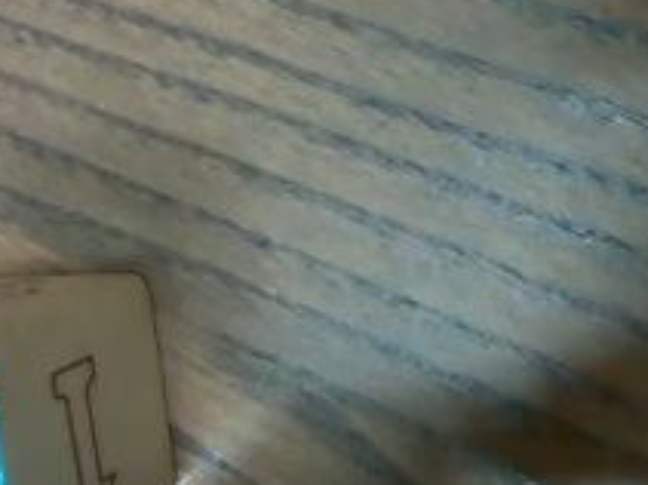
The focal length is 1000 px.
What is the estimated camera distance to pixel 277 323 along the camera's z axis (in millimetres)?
122

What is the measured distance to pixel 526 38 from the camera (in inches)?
4.18

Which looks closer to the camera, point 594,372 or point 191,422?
point 594,372

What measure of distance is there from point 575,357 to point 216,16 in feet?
0.188

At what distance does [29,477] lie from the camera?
0.105m

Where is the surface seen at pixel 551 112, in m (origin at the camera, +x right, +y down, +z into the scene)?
(0.025, -0.014, 0.106)

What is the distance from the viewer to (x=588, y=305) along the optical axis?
0.108 m

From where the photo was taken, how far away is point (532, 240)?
0.357 feet

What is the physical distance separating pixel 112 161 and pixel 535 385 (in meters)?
0.059

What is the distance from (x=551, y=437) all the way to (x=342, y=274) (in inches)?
1.21

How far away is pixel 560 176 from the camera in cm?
10.7

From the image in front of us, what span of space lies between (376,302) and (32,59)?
53mm

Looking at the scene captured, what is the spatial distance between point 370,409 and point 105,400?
30 millimetres

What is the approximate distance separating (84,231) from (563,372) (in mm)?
62

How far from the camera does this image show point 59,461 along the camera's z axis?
110 millimetres

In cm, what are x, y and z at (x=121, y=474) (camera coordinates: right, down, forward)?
(-2.3, 2.7, 12.0)

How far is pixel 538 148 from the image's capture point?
0.107 meters

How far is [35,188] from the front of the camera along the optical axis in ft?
0.434

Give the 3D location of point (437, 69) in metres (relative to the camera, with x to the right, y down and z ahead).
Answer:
(0.013, -0.019, 0.110)
